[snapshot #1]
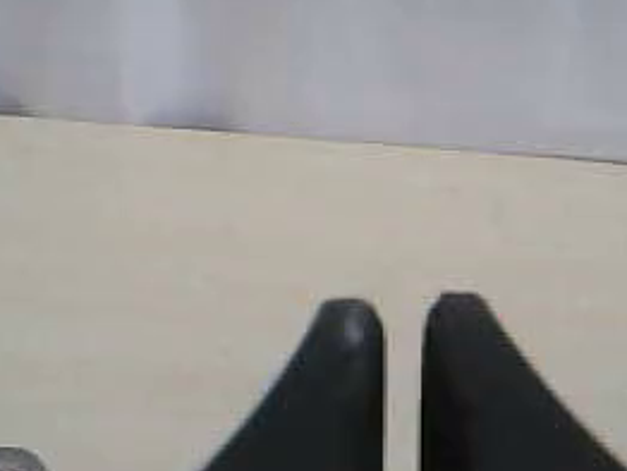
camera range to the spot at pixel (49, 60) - 73.4 cm
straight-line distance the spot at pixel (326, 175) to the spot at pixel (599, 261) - 17.0 cm
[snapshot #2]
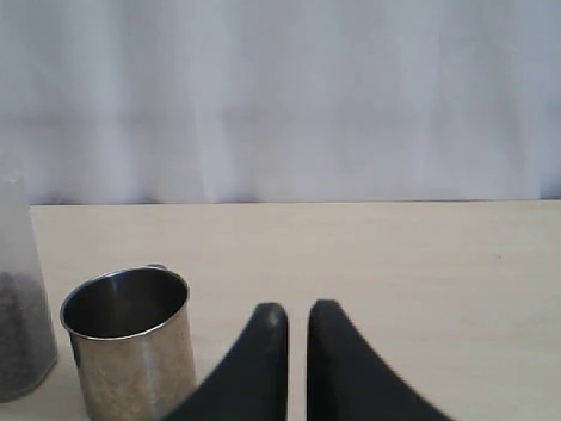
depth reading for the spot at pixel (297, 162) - 72.7 cm
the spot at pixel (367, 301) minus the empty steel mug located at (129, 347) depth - 17.7 cm
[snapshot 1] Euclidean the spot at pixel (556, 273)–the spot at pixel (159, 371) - 22.1 cm
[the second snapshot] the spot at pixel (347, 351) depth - 9.3 cm
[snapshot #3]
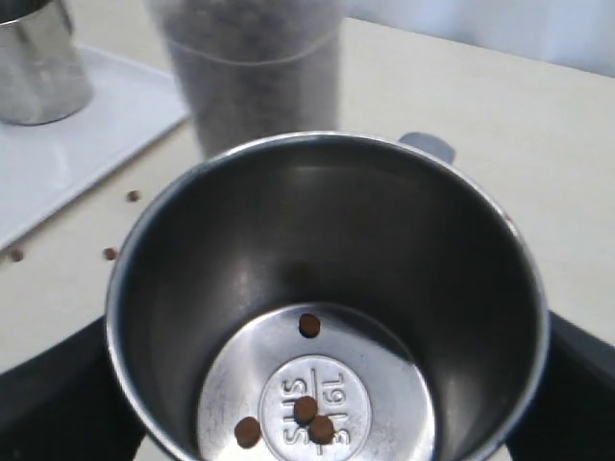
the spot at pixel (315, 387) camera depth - 12.1 cm
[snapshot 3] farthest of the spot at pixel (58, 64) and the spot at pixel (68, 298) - The spot at pixel (58, 64)
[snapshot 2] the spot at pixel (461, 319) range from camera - 51.5 cm
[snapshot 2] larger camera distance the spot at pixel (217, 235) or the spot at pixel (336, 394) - The spot at pixel (217, 235)
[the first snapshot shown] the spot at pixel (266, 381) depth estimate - 52.2 cm
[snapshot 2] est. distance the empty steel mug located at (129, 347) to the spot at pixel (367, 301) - 24.8 cm
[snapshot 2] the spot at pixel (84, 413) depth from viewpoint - 42.2 cm
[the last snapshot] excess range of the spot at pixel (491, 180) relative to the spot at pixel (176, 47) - 16.9 cm
